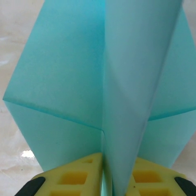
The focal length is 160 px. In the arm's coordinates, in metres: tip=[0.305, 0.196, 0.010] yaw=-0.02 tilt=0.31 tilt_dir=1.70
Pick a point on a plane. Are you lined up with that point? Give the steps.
Plane: pixel (77, 81)
Where the gripper would land: (110, 160)
Gap right in the image: about -0.019 m
Gap up in the image: about 0.046 m
Image right, in the arm's axes = (cos(yaw), sin(yaw)) = (cos(-0.02), sin(-0.02)) = (1.000, -0.020)
Image up, in the arm's axes = (-sin(yaw), cos(yaw)) = (0.020, 1.000)
Move = gap right * image right + gap up * image up = -0.019 * (1.000, -0.020) + 0.046 * (0.020, 1.000) = (-0.018, 0.046) m
Target = tip + move = (0.305, 0.196) + (-0.018, 0.046) = (0.287, 0.242) m
Length of the move = sqrt((-0.018)^2 + 0.046^2) = 0.049 m
Lined up (within 0.02 m)? 0.049 >= 0.02, so no
